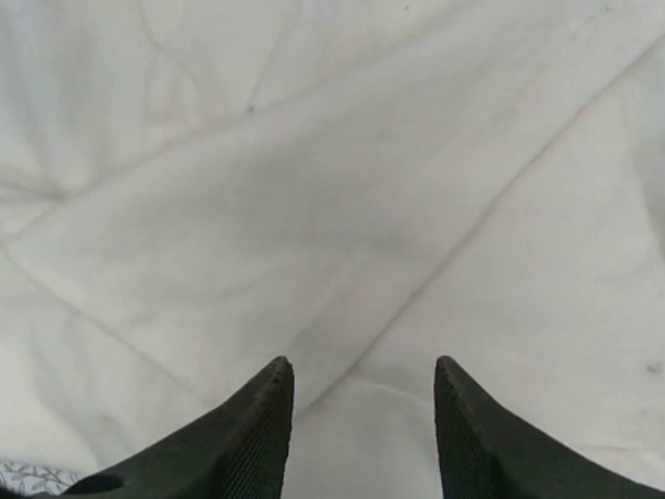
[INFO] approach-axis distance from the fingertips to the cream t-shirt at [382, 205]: 6.8 cm
